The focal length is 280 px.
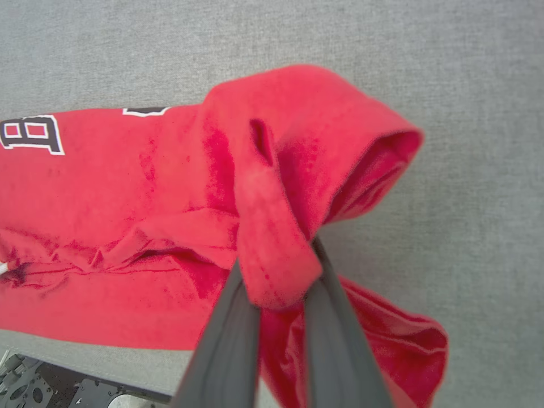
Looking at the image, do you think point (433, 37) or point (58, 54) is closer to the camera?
point (433, 37)

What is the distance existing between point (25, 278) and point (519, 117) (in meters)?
0.317

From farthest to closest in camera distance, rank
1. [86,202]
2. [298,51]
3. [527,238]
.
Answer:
1. [86,202]
2. [298,51]
3. [527,238]

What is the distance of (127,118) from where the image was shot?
0.552ft

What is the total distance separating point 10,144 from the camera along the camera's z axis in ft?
0.642

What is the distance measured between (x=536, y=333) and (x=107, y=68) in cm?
28.4

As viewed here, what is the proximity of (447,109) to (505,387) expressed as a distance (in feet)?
0.452

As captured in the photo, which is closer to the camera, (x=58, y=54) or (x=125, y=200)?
(x=125, y=200)

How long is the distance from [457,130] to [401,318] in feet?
0.304

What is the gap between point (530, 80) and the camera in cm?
12.2

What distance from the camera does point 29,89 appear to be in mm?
204

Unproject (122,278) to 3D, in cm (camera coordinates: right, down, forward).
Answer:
(-9.1, 4.5, 17.0)

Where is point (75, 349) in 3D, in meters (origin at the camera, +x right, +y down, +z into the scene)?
(-0.146, 0.109, 0.205)

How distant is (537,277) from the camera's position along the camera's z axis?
0.119m

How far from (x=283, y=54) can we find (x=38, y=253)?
0.672ft

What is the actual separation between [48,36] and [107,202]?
147 millimetres

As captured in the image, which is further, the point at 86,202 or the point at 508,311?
the point at 86,202

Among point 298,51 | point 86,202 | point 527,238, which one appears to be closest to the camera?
point 527,238

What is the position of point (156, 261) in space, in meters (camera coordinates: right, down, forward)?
(-0.067, 0.033, 0.161)

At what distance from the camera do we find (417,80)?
134mm

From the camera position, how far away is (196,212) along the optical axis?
142mm

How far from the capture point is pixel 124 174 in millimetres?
169

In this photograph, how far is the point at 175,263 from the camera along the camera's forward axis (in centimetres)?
15.5
